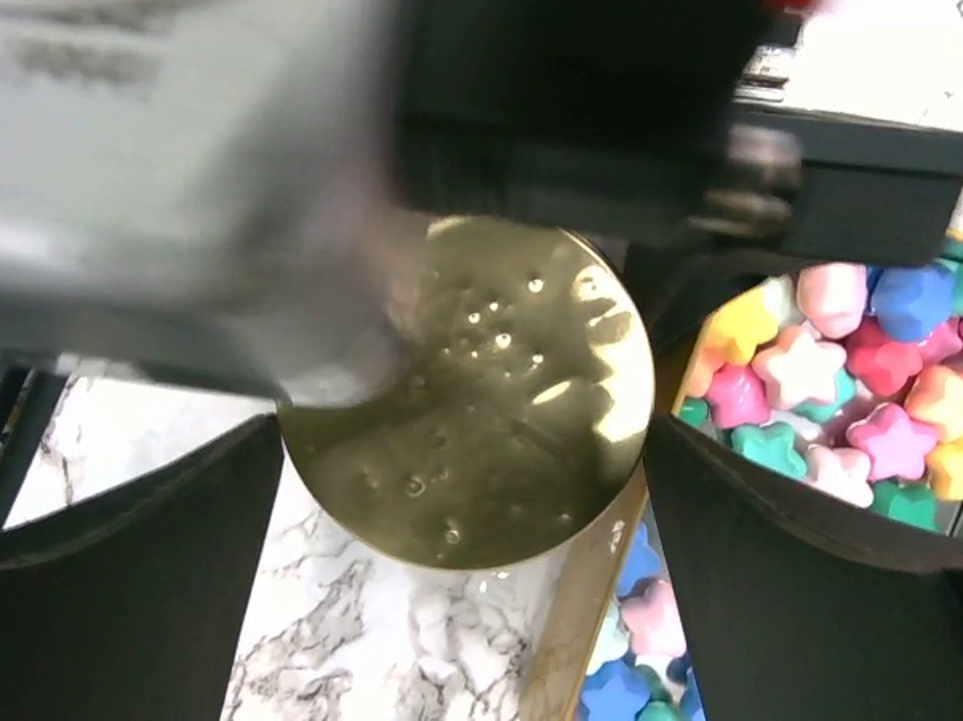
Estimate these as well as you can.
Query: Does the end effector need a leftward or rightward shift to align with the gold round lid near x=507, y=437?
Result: Pretty sure it's right.
